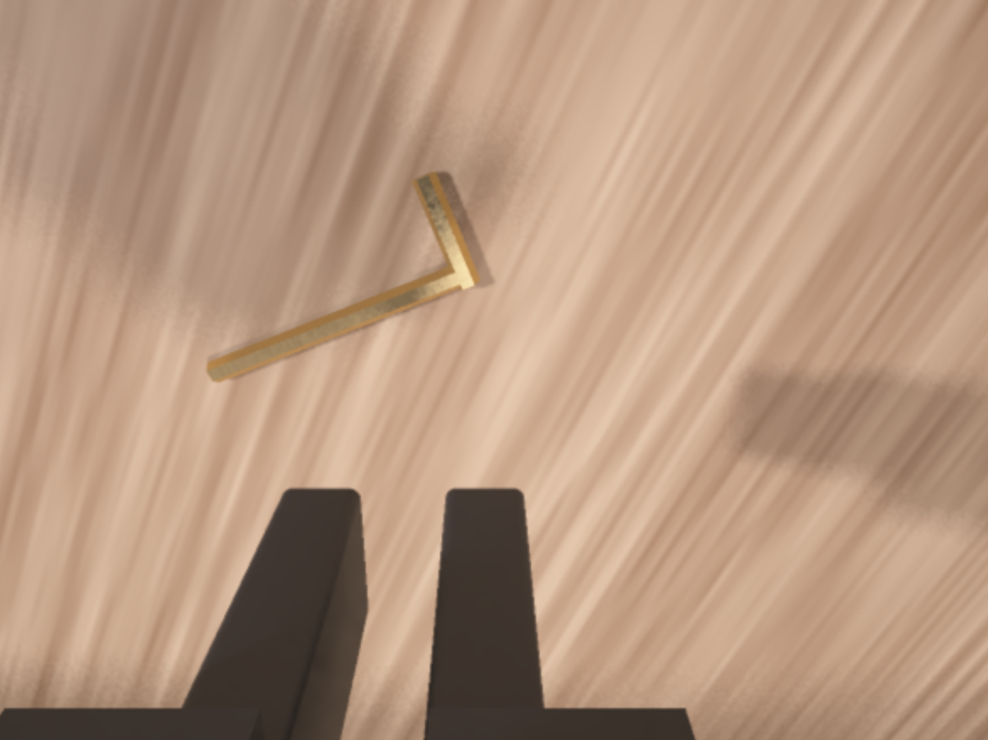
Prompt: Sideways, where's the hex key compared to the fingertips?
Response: Left by 0.015 m.

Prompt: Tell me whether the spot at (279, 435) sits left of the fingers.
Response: Yes.

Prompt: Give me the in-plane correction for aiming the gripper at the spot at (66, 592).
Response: Left by 0.113 m and down by 0.078 m.

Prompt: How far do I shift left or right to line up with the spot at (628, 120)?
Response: Right by 0.045 m.

